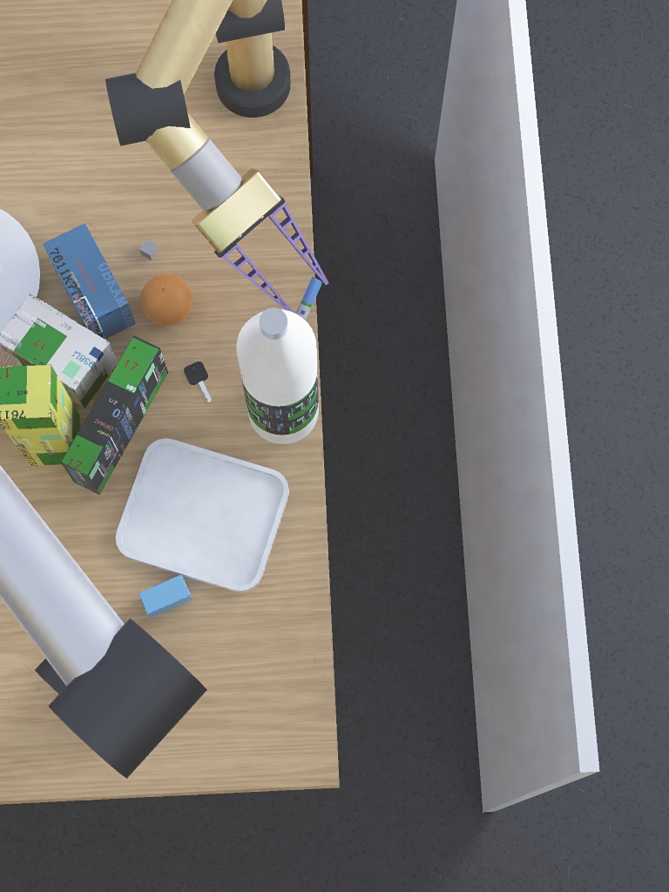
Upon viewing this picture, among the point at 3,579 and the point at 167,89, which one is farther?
the point at 167,89

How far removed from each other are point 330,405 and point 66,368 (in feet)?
3.164

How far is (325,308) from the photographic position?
107.93 inches

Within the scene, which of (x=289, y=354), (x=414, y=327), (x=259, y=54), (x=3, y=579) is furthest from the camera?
(x=414, y=327)

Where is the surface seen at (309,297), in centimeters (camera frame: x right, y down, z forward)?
(-3.0, -17.9, 177.3)

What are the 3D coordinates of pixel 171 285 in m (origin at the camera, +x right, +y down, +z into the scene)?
(-0.203, -0.199, 1.825)

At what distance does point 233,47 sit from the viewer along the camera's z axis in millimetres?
1833

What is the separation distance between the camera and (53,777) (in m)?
1.716

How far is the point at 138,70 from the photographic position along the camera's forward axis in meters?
1.655

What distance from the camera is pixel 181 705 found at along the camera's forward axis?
1.202 m

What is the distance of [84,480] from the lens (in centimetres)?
176.5

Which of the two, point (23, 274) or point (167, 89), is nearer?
point (167, 89)

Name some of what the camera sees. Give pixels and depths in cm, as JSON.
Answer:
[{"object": "battery", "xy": [308, 297], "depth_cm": 177.3}, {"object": "box", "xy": [89, 282], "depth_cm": 181.1}]

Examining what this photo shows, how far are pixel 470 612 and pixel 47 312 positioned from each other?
3.427 feet

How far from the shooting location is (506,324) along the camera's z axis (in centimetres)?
190.4

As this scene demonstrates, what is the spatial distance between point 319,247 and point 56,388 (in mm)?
1174

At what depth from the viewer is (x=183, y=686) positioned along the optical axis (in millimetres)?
1196

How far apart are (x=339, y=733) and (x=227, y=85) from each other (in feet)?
3.755
